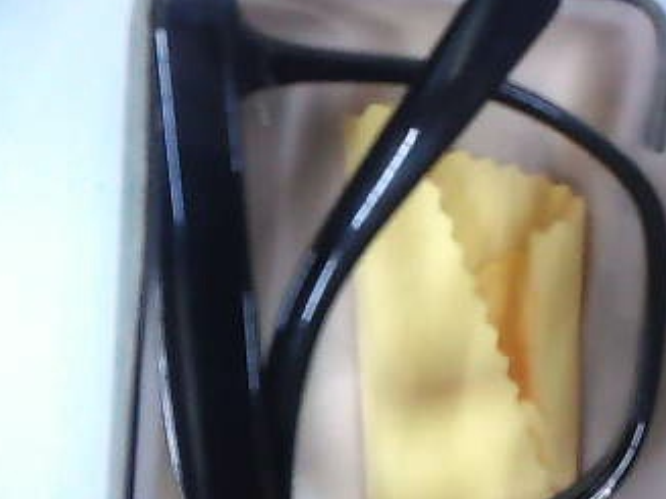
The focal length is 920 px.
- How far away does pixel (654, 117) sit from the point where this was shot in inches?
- 4.5 in.
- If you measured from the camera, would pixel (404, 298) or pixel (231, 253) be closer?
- Pixel (231, 253).
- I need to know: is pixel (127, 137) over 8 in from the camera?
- Nope.
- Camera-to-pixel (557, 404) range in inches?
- 4.6 in.
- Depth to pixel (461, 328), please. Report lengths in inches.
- 4.5 in.
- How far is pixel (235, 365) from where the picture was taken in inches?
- 3.0 in.
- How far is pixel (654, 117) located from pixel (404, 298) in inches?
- 1.5 in.
